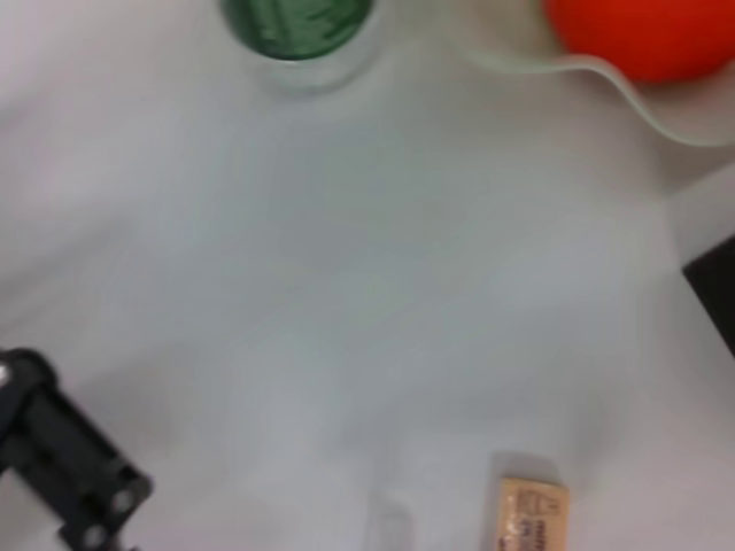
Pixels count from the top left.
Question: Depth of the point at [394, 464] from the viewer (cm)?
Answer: about 24.3 cm

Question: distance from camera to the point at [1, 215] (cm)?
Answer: about 27.5 cm

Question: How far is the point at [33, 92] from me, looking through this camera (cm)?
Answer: about 28.6 cm

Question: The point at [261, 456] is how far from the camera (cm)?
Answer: about 24.7 cm

